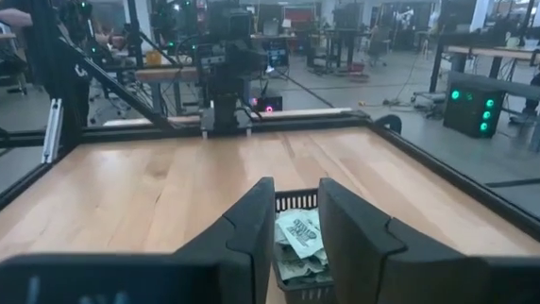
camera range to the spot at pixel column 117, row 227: 16.2 in
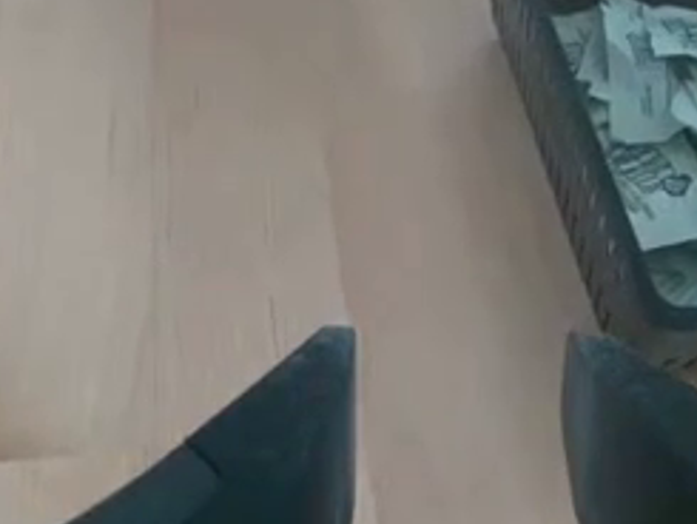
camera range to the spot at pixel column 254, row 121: 10.4 in
